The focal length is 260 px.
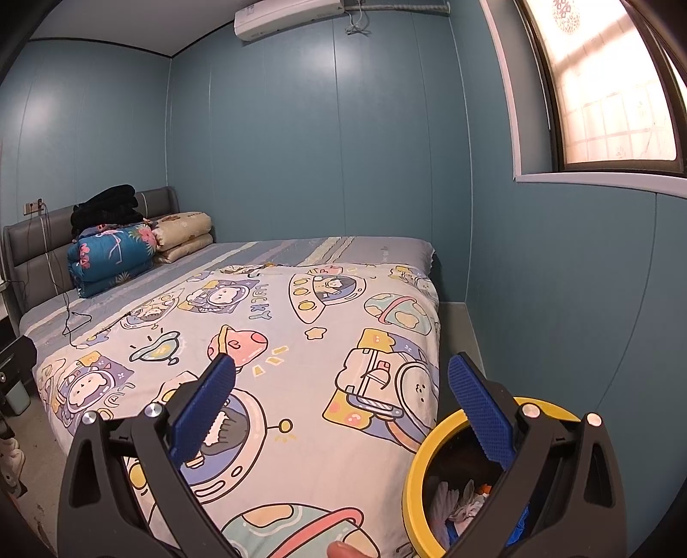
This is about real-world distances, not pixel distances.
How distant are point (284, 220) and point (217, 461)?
180.7cm

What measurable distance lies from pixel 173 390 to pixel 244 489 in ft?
0.884

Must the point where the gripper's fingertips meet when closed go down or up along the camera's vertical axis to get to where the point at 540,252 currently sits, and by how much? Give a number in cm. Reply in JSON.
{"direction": "up", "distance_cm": 11.2}

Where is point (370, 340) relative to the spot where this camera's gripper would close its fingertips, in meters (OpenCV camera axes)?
(0.051, 0.083, 0.377)

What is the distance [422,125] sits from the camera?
1.424m

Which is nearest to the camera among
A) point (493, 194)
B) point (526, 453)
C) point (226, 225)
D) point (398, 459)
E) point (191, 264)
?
point (526, 453)

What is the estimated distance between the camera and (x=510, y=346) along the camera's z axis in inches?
31.17

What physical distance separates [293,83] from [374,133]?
0.746m

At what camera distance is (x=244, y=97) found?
1.635 m

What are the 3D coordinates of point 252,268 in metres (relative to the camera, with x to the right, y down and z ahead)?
(-0.430, -0.050, 1.199)

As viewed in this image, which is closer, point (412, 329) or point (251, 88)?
point (412, 329)

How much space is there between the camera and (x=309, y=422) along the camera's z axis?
1.079 feet

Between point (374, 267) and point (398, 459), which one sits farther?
point (374, 267)

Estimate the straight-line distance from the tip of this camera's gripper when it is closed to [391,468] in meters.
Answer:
0.241

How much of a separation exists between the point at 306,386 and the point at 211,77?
2.584 m

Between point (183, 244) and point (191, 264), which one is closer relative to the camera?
point (191, 264)

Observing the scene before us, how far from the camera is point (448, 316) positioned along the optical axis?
1.596 m

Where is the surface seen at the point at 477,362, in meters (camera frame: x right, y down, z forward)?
(0.657, 0.407, 1.131)

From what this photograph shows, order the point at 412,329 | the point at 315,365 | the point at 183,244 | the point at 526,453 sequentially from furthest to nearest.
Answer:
the point at 183,244
the point at 412,329
the point at 315,365
the point at 526,453

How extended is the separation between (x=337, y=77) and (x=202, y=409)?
6.513 feet

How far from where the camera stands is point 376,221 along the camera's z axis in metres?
1.728

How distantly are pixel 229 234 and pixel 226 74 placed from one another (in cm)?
147.4

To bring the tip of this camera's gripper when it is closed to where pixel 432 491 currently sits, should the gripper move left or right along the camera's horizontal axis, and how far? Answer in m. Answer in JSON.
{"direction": "right", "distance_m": 0.105}

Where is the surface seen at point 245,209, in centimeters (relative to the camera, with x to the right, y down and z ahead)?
(-78.9, -56.1, 196.9)

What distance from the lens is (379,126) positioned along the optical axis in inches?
59.09

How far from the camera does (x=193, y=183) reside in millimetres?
2026

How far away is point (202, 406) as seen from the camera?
0.075 m
